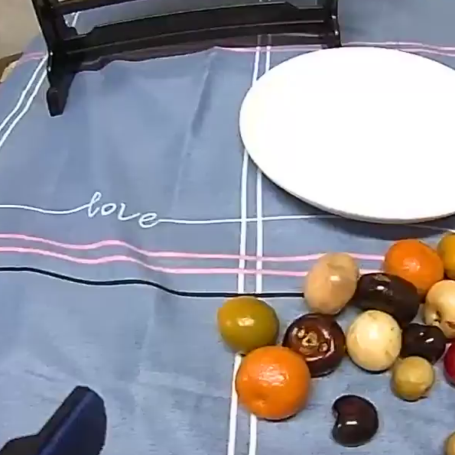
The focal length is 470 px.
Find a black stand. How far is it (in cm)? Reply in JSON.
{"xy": [73, 50], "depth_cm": 50.7}
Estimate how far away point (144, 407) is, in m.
0.290
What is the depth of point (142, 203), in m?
0.399
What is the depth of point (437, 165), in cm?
41.8
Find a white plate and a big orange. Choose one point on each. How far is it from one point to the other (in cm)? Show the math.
White plate: at (362, 133), depth ≈ 44.2 cm
Big orange: at (272, 378), depth ≈ 26.9 cm
Gap in the image plane ≈ 20.5 cm
Depth gap = 44.2 - 26.9 = 17.3 cm
Straight-line distance = √(gap in the image plane² + depth gap²) = √(20.5² + 17.3²) = 26.8 cm
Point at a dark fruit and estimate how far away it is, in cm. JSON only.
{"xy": [357, 423], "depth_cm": 27.0}
